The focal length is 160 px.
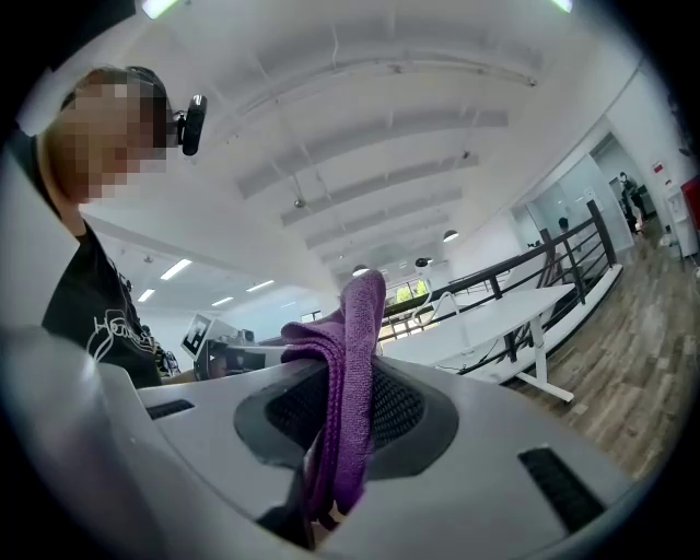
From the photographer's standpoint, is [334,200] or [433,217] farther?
[433,217]

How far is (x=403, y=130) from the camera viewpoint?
7.471 feet

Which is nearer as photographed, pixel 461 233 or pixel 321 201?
pixel 321 201

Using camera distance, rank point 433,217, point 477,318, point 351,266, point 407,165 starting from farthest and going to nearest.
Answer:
point 351,266 → point 433,217 → point 407,165 → point 477,318

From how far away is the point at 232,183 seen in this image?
7.447ft

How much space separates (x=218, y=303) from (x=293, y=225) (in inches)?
192.06

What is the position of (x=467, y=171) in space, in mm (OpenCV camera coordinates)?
(3409, -3075, 3765)

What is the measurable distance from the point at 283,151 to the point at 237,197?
48.25 inches

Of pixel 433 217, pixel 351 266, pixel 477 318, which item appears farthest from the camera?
pixel 351 266

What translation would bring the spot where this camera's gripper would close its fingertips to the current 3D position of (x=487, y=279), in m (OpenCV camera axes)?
(1.245, -0.023, 1.150)

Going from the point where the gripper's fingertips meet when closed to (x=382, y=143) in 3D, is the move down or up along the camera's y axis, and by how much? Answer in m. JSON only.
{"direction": "up", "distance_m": 2.558}

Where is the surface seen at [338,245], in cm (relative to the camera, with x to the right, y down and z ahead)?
(-44.9, -109.8, 585.1)

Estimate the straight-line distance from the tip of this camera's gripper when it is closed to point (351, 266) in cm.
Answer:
725.6

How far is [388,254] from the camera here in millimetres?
7305

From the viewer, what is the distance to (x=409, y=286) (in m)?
8.762

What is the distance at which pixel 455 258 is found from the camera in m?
7.185

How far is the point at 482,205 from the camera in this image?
4.210 meters

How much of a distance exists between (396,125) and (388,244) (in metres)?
4.632

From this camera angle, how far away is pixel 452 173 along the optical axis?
378.1cm

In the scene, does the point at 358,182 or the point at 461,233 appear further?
the point at 461,233

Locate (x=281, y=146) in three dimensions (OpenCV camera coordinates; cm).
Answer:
(-107.0, -201.0, 205.4)

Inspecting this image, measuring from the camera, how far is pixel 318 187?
3362 mm

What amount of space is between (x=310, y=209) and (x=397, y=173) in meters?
2.317

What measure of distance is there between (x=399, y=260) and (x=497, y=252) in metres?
4.145

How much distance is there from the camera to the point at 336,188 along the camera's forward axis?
3.585 meters

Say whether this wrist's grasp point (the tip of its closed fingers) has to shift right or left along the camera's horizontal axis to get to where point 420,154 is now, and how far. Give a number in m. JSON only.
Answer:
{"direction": "right", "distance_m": 1.565}

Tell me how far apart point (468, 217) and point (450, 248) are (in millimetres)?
2453
